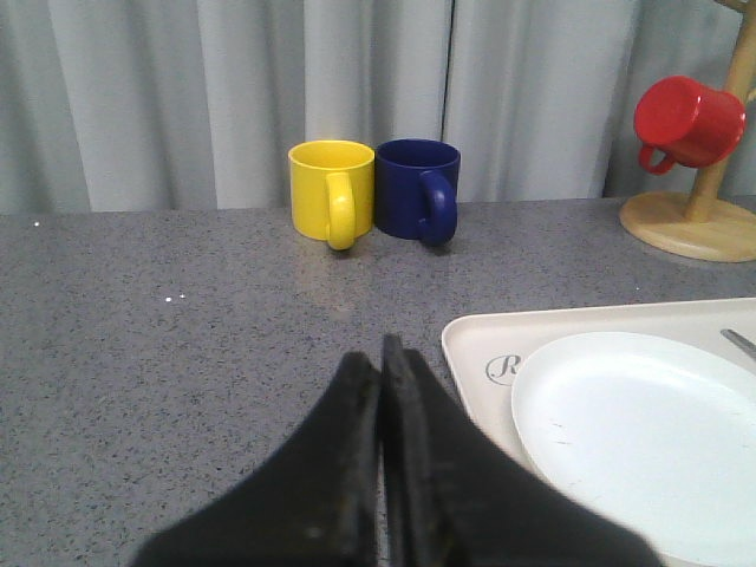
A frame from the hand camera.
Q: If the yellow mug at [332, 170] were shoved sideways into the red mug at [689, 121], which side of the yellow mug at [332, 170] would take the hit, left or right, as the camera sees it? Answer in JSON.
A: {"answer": "right"}
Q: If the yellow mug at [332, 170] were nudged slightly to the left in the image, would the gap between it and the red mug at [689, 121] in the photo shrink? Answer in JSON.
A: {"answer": "no"}
